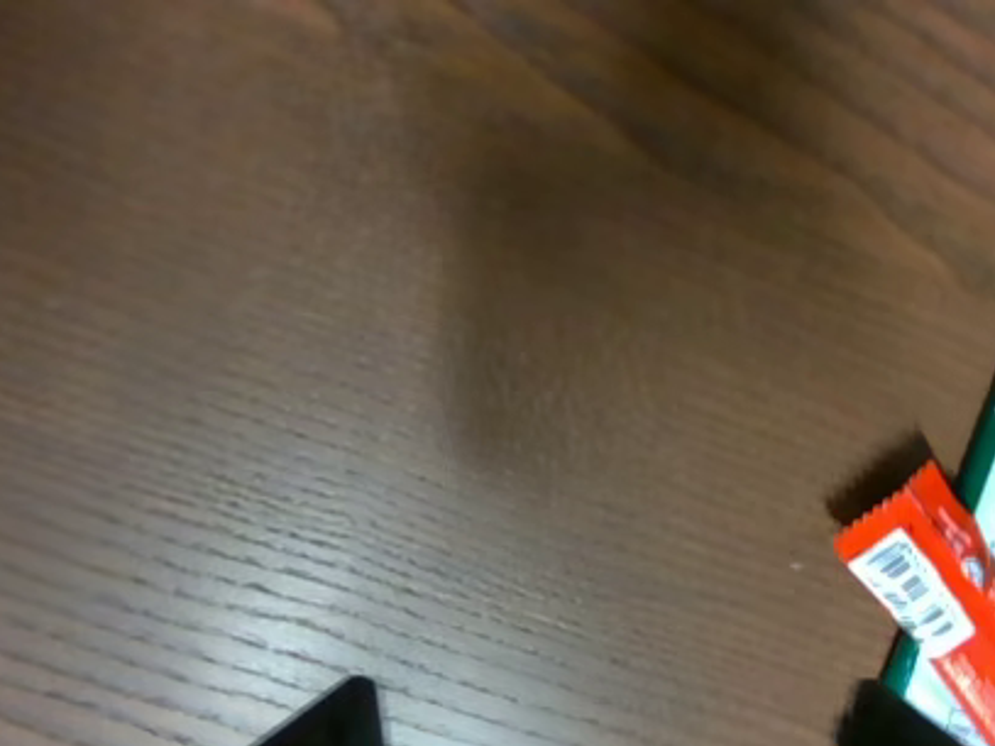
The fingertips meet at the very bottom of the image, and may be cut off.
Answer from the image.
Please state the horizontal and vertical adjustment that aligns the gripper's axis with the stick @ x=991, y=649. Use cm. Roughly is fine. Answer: 10cm to the right, 6cm down.
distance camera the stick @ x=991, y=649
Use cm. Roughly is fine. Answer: 20cm.
